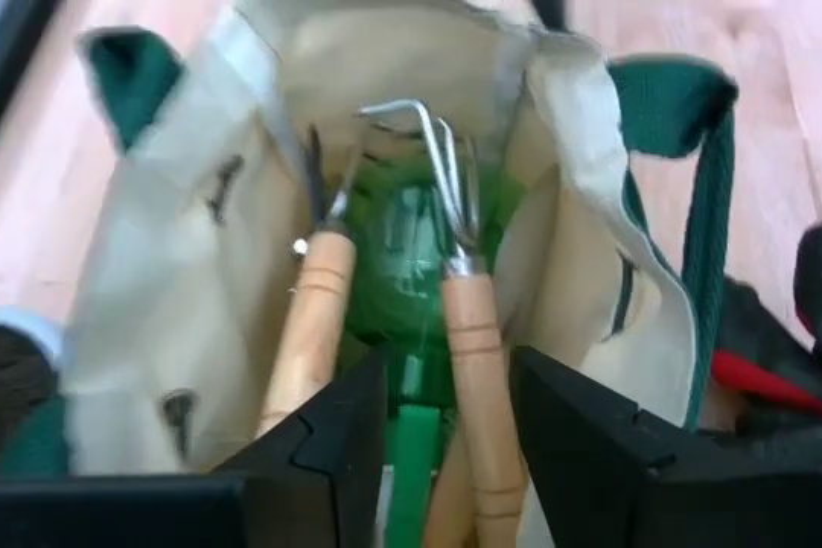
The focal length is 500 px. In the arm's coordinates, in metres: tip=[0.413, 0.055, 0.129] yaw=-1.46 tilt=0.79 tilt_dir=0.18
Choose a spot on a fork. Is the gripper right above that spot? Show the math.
Fork: pixel (474, 340)
Where the gripper would land: (443, 398)
Error right in the picture ≈ 0.010 m
Error up in the picture ≈ 0.016 m
Picture right, in the arm's axes = (cos(yaw), sin(yaw)) = (cos(-1.46), sin(-1.46)) = (0.111, -0.994)
Picture up, in the arm's axes = (-sin(yaw), cos(yaw)) = (0.994, 0.111)
Move = error right × picture right + error up × picture up = 0.010 × (0.111, -0.994) + 0.016 × (0.994, 0.111) = (0.017, -0.008) m
Goal = tip + move = (0.413, 0.055) + (0.017, -0.008) = (0.430, 0.047) m
Length of the move = √(0.017² + (-0.008)²) = 0.019 m
Lined up (within 0.02 m)? 0.019 < 0.02, so yes
